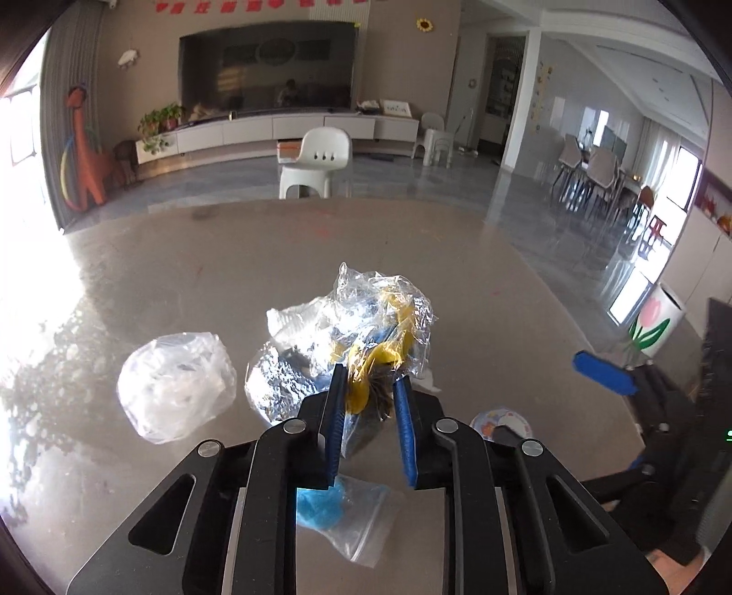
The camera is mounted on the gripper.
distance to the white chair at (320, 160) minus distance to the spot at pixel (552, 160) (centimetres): -168
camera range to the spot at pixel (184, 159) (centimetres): 196
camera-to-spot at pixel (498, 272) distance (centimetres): 37
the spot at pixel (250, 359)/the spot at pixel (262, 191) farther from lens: spot at pixel (262, 191)
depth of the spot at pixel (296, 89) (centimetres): 187
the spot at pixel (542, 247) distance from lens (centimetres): 144
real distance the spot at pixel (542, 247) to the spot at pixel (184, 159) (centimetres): 301
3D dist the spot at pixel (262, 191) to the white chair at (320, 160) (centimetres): 55
